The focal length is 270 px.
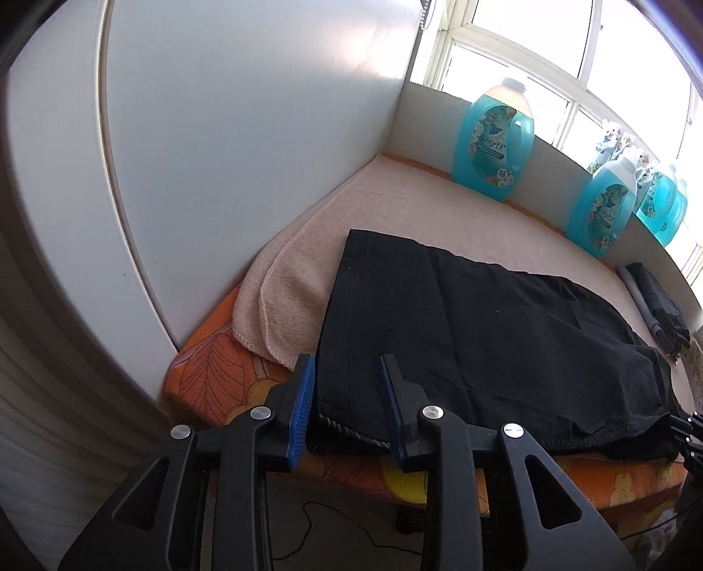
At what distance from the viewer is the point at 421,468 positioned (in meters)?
0.064

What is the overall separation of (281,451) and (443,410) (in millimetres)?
49

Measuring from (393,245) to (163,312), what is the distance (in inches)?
8.57

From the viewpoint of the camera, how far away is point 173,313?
0.155 m

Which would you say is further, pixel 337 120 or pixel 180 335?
pixel 337 120

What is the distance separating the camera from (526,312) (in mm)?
240

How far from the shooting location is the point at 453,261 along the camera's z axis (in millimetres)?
271

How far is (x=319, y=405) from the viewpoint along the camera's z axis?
143mm

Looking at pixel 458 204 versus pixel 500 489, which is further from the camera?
pixel 458 204

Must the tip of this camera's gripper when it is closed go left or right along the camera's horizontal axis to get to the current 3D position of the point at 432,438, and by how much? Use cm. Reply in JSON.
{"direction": "right", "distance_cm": 2.5}

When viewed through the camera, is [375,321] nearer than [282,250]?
Yes

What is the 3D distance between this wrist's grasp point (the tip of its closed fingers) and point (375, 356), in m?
0.048

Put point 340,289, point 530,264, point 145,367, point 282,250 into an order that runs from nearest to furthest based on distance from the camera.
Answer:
point 145,367, point 340,289, point 282,250, point 530,264

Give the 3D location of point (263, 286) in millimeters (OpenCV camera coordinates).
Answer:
(-67, -4, 212)

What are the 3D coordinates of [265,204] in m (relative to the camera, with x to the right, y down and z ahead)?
(-0.072, -0.078, 0.224)

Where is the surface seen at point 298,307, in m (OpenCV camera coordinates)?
(-0.037, 0.012, 0.206)

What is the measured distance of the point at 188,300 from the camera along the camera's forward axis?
0.552ft

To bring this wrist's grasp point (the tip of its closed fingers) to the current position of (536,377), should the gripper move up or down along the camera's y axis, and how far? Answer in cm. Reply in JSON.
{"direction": "down", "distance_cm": 4.0}

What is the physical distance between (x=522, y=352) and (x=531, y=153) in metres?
0.565

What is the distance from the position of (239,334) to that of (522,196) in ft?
2.336

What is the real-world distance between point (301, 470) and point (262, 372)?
0.228 ft

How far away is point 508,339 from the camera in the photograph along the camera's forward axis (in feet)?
0.684

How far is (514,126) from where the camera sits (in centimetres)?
41.1

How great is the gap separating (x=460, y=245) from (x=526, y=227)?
0.267 meters

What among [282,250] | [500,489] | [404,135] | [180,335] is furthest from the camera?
[404,135]

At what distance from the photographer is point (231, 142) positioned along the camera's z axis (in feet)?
0.479

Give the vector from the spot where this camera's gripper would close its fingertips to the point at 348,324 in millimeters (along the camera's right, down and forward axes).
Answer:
(2, -12, 58)
